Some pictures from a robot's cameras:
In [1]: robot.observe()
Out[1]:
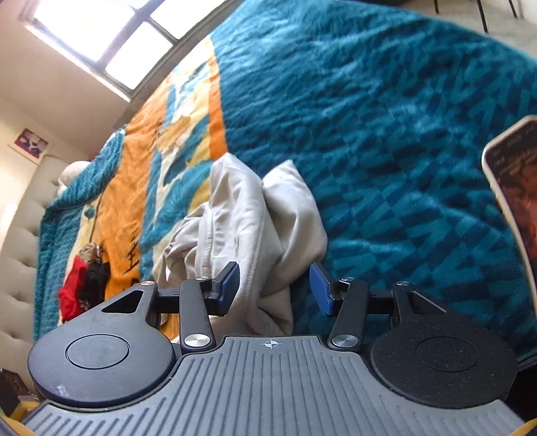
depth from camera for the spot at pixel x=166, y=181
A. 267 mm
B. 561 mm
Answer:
B
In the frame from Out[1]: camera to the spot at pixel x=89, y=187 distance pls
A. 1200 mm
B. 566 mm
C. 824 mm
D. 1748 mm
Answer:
A
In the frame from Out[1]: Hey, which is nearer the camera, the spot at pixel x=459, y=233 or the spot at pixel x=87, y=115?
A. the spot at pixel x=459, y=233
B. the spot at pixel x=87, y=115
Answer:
A
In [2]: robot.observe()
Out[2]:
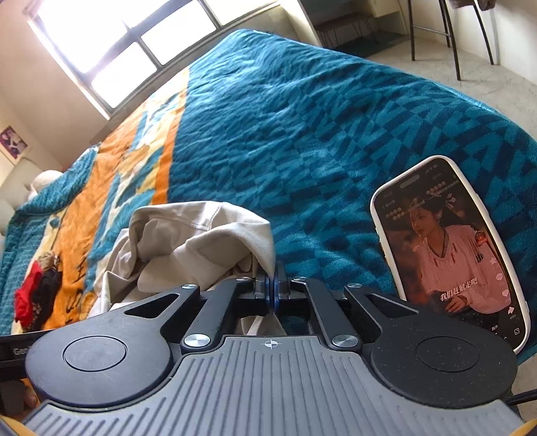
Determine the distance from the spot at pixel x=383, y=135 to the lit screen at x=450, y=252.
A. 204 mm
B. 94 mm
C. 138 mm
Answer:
C
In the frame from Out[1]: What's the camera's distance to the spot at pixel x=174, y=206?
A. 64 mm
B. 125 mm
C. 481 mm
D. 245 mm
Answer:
C
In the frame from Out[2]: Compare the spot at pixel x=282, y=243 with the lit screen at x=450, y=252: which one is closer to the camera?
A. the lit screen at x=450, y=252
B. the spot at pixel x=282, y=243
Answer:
A
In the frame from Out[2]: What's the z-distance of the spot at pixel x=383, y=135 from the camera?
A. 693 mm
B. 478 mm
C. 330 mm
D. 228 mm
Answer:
D
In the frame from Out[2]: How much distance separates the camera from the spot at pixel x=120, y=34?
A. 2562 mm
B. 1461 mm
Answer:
B
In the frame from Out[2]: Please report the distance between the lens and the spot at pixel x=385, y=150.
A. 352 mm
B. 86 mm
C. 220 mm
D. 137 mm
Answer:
C
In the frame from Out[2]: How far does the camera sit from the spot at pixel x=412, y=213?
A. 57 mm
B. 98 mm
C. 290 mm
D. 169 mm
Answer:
D
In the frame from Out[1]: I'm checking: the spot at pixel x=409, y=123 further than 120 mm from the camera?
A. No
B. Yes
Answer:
B
